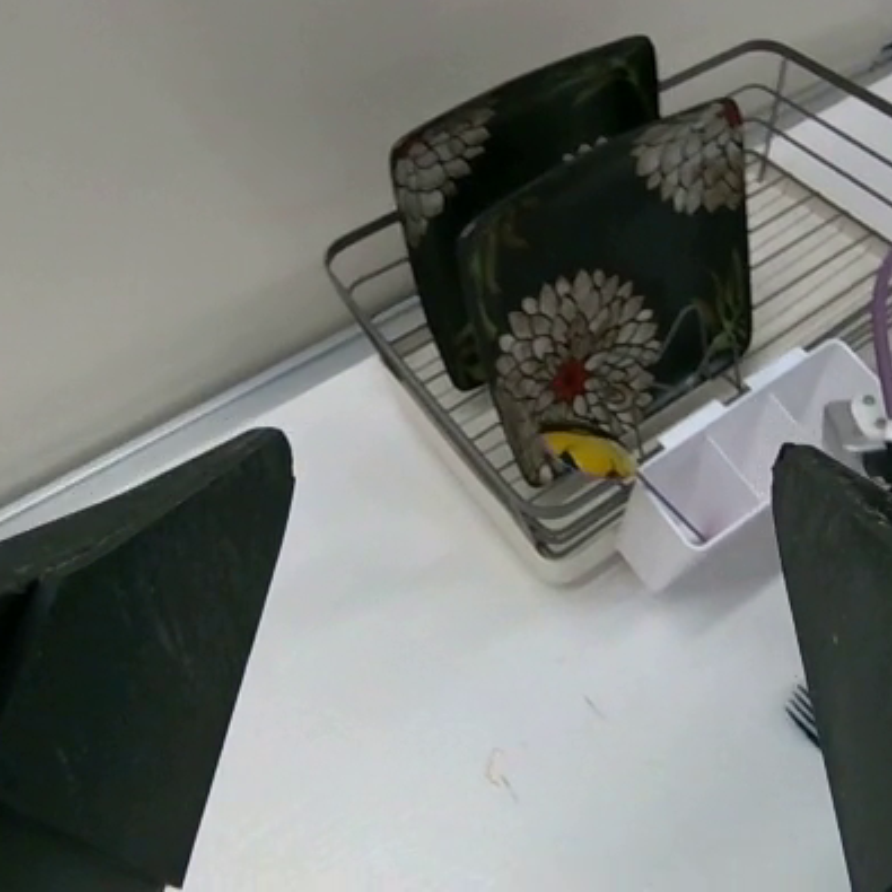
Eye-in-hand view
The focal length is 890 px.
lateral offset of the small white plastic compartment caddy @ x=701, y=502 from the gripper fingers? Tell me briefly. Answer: Approximately 7.8 centimeters right.
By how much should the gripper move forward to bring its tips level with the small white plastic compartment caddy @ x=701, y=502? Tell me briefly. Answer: 15.9 centimeters from the fingertips.
